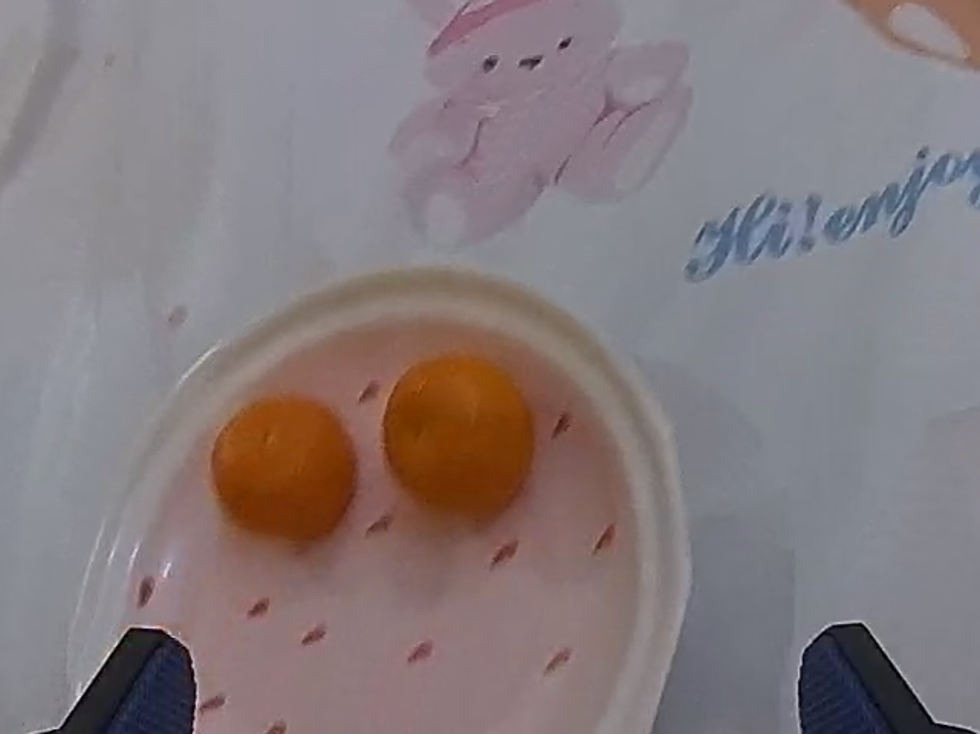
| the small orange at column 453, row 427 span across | 4.1 centimetres |
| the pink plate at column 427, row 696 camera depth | 24.9 centimetres |
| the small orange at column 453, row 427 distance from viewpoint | 24.6 centimetres |
